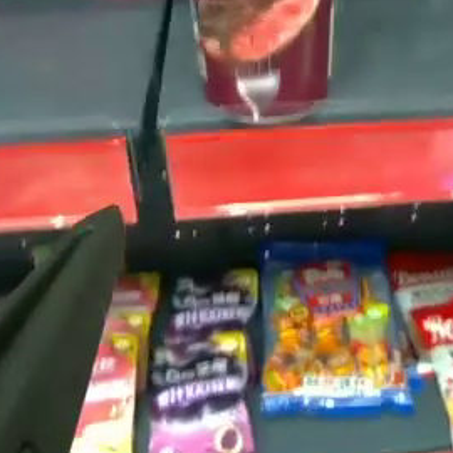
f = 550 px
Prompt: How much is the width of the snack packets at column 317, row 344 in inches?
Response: 6in

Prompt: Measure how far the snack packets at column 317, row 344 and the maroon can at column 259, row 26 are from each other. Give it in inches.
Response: 17in

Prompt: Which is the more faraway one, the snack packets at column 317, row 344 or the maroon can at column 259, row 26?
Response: the snack packets

